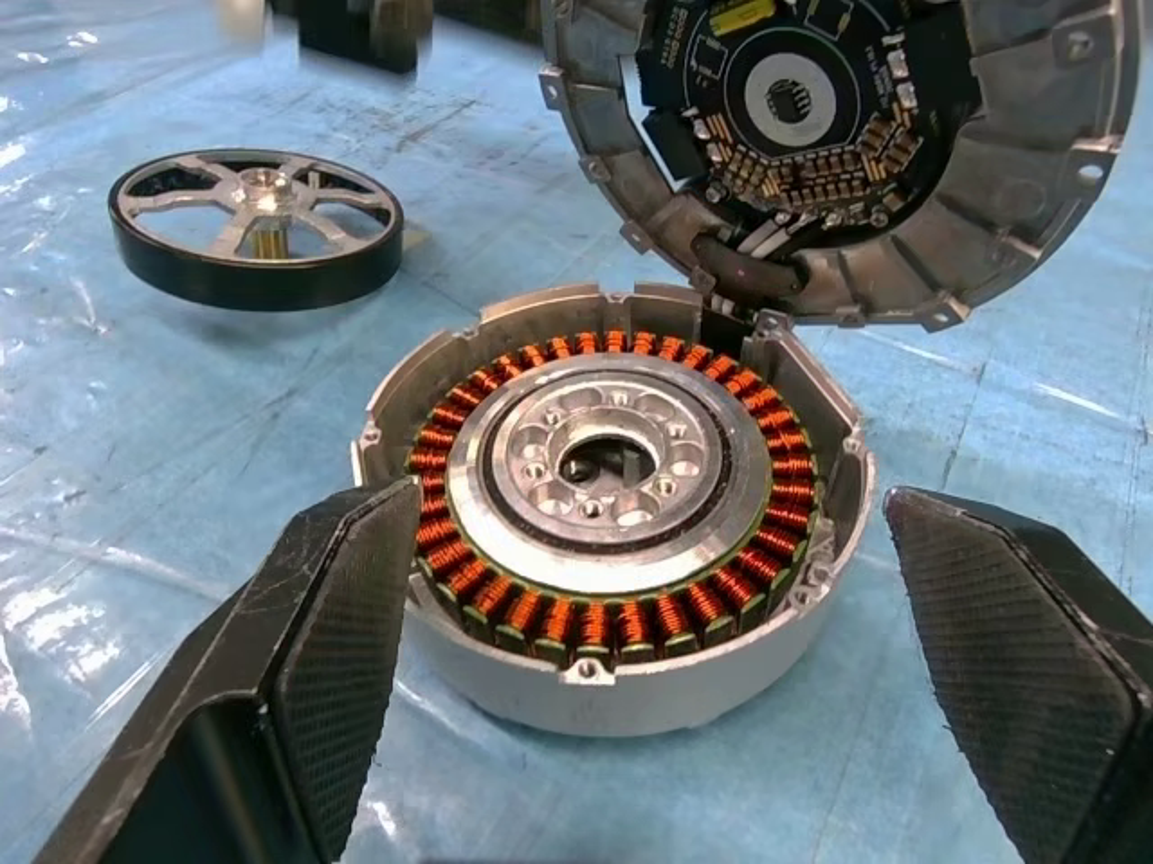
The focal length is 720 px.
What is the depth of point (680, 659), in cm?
10.3
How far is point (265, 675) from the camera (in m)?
0.060
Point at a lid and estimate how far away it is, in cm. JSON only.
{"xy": [835, 161], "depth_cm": 12.1}
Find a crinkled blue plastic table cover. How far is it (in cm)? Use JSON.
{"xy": [170, 427], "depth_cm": 19.5}
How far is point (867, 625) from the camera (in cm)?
13.9
